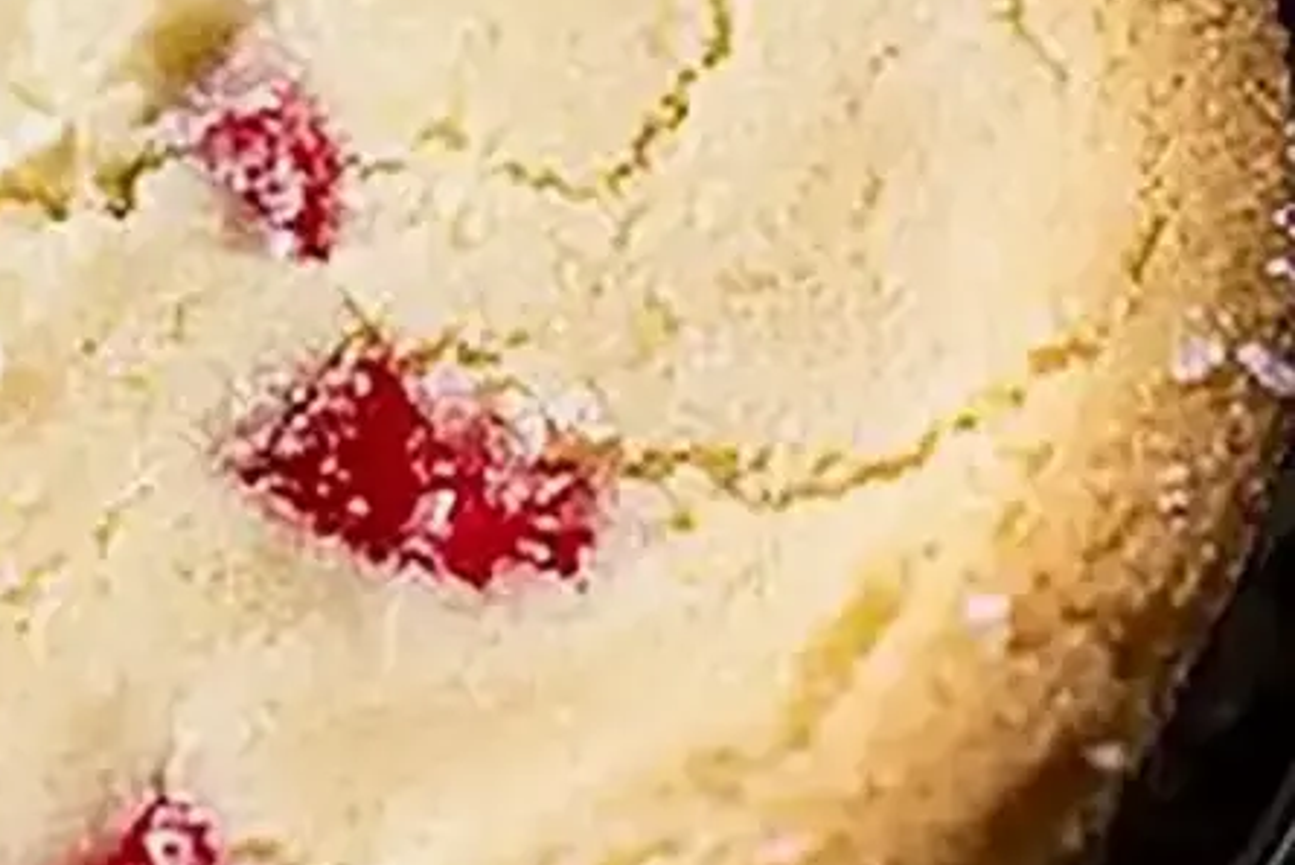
the red candy piece at (420, 473) z-depth: 52.4 centimetres
the red candy piece at (420, 473) measured length: 2.2 centimetres
